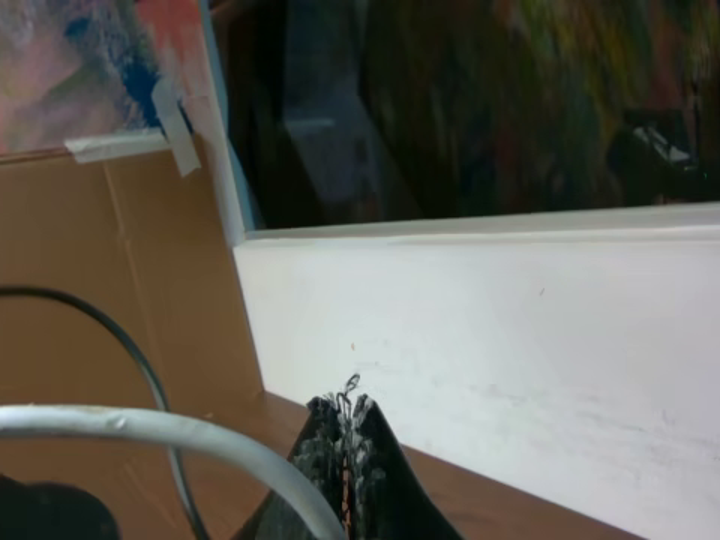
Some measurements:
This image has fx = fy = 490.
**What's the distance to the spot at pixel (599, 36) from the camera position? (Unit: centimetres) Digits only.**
66.4

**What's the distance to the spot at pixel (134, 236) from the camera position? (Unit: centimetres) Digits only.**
93.6

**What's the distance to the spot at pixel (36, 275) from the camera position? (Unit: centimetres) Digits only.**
82.2

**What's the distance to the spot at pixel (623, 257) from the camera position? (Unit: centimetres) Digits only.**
51.5

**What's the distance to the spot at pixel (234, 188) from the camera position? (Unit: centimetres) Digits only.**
108.5

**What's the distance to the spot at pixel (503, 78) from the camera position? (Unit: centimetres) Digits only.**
74.2

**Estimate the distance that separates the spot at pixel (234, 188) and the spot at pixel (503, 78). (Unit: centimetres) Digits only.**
61.4

